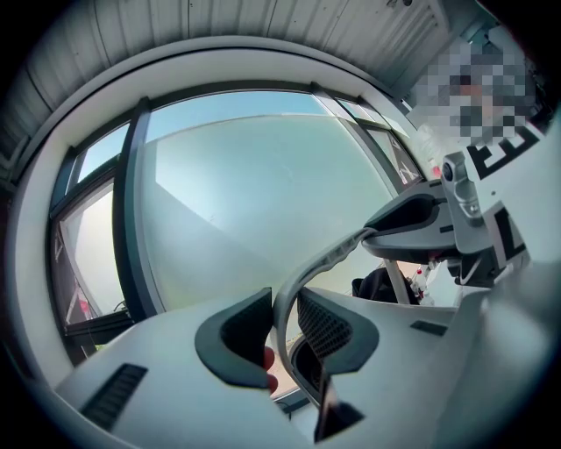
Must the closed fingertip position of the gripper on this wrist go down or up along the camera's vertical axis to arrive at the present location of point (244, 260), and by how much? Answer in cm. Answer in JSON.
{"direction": "down", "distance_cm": 10.3}

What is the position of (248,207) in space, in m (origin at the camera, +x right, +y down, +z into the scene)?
(-0.152, -0.069, 0.586)

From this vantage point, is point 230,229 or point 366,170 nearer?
point 230,229

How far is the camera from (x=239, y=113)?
76.5 cm

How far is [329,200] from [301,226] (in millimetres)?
237

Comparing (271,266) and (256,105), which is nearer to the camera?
(271,266)

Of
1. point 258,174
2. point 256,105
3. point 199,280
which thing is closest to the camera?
point 199,280

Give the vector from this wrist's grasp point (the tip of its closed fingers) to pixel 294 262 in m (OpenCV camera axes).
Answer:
(0.048, 0.122, 0.453)

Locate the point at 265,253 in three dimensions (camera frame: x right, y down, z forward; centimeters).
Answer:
(-7.1, 12.8, 54.6)

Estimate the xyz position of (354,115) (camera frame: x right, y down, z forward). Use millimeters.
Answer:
(919, -1364, 1282)

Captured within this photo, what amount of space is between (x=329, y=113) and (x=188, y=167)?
1332 millimetres

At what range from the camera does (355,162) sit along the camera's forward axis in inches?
34.84

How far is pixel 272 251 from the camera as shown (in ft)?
1.823

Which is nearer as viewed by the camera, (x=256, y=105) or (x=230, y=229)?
(x=230, y=229)

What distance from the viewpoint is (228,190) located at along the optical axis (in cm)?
58.5

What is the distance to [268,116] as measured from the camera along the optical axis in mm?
808

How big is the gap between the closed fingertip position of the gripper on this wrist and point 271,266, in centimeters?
44.8

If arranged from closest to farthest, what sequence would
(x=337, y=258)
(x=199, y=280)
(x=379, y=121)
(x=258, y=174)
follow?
(x=337, y=258)
(x=199, y=280)
(x=258, y=174)
(x=379, y=121)

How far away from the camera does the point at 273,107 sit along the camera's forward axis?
0.868m

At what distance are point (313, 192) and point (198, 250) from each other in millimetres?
619

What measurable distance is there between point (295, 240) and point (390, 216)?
473 mm

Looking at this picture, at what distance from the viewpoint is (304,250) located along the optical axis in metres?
0.591

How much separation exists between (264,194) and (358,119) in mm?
1313

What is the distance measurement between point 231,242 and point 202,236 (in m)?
0.127

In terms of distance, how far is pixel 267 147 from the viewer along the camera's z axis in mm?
713

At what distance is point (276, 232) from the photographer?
58.4cm

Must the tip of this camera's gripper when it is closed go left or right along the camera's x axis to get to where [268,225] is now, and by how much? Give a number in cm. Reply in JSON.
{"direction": "left", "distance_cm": 6.8}
